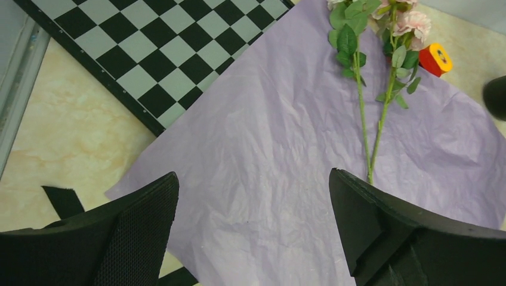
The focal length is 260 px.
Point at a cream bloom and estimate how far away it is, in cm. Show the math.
Position in the image: (413, 22)
Edge pixels: (396, 22), (428, 35)
Apparent span = √((428 - 396)² + (35 - 22)²) = 35 px
True span ≈ 6.3 cm
Distance = focal length · true span / apparent span = 260 · 6.3 / 35 = 46.8 cm
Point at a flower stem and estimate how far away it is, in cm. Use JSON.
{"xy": [357, 53], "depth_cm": 45.0}
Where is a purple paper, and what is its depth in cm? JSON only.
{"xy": [252, 148], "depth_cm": 36.2}
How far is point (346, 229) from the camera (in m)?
0.123
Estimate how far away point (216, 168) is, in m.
0.342
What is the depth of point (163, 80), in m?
0.345
